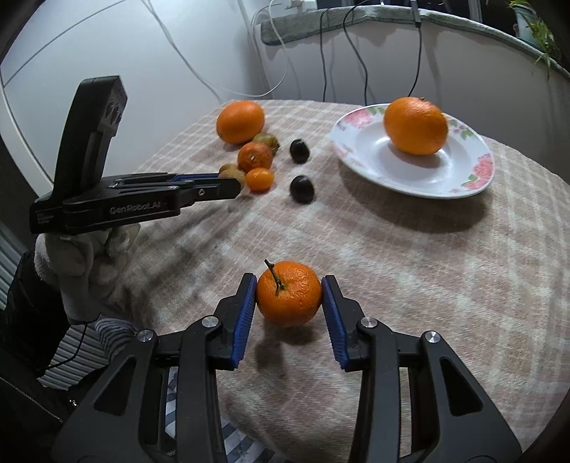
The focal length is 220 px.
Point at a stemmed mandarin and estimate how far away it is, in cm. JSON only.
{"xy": [289, 294], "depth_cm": 10.6}
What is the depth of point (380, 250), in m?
0.153
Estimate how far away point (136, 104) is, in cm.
33.2
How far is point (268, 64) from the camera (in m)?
0.531
